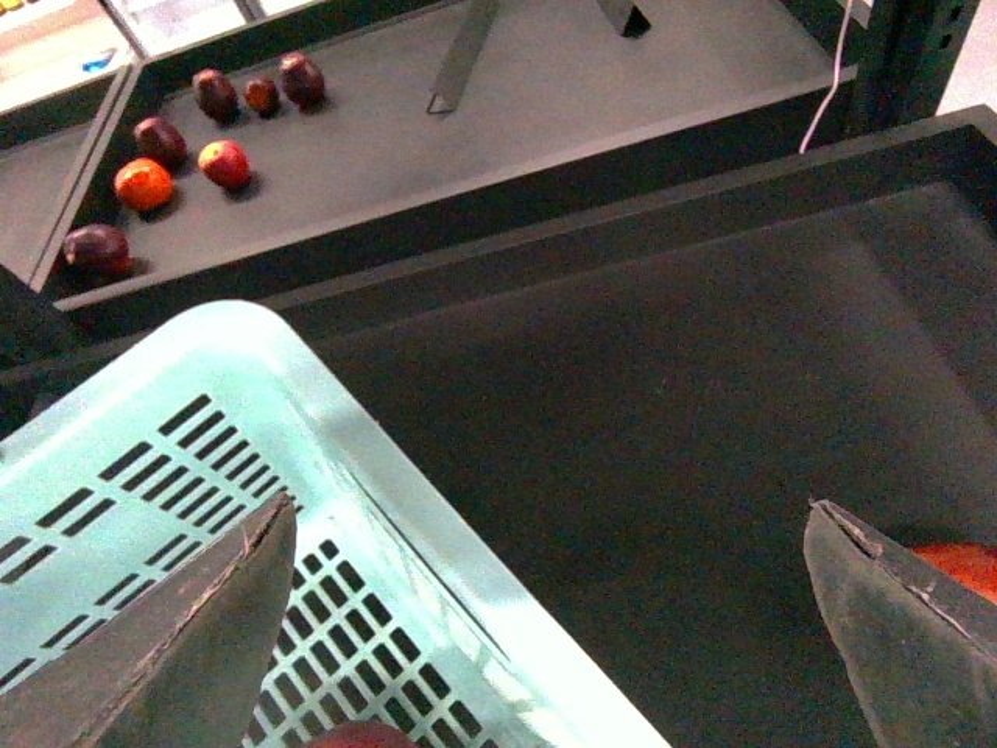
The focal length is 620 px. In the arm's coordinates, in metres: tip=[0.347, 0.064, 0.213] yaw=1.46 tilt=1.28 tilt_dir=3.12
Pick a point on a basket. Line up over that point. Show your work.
Basket: at (410, 631)
Where the gripper would land: (630, 712)
Gap right in the picture: about -0.139 m
Gap up in the picture: about 0.092 m
Picture right, in the arm's axes = (cos(yaw), sin(yaw)) = (cos(1.46), sin(1.46)) = (0.111, 0.994)
Picture up, in the arm's axes = (-sin(yaw), cos(yaw)) = (-0.994, 0.111)
Move = gap right * picture right + gap up * picture up = -0.139 * (0.111, 0.994) + 0.092 * (-0.994, 0.111) = (-0.107, -0.128) m
New position = tip + move = (0.347, 0.064) + (-0.107, -0.128) = (0.240, -0.064) m
Length of the move = sqrt((-0.107)^2 + (-0.128)^2) = 0.167 m
Lined up to begin with (within 0.02 m)? 0.167 >= 0.02, so no
